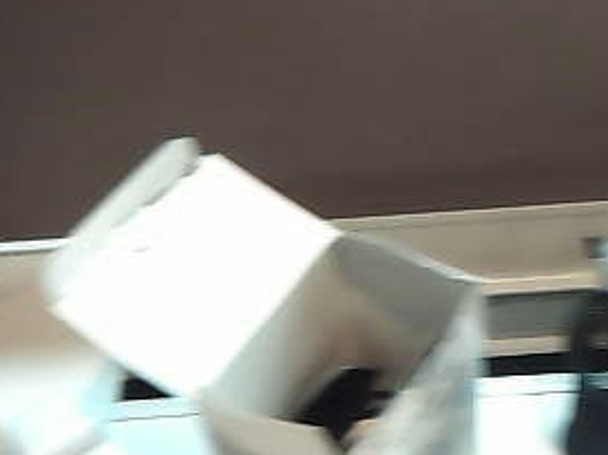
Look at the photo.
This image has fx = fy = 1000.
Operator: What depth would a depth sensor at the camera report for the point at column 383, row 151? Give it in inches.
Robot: 26.7
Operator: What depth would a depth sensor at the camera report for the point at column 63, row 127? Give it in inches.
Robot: 26.4
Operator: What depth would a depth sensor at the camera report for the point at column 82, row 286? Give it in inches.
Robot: 18.8
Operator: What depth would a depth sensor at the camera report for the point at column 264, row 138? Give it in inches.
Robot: 26.5
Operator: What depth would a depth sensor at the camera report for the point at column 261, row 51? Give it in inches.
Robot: 24.5
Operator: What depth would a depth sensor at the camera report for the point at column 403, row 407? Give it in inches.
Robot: 17.6
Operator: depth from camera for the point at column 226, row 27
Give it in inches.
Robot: 24.1
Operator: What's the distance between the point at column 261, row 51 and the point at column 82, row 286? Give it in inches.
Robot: 8.4
